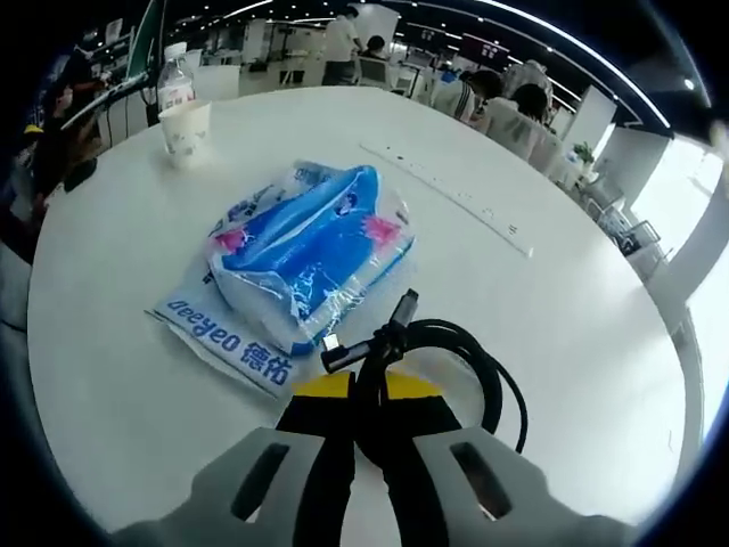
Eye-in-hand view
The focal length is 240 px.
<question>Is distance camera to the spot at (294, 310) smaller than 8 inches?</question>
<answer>Yes.</answer>
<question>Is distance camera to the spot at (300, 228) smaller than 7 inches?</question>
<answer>Yes.</answer>
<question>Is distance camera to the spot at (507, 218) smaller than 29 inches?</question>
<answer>Yes.</answer>
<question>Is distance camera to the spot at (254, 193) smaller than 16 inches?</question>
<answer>Yes.</answer>
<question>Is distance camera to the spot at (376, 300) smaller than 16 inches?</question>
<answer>Yes.</answer>
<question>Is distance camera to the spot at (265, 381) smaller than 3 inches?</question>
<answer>No.</answer>
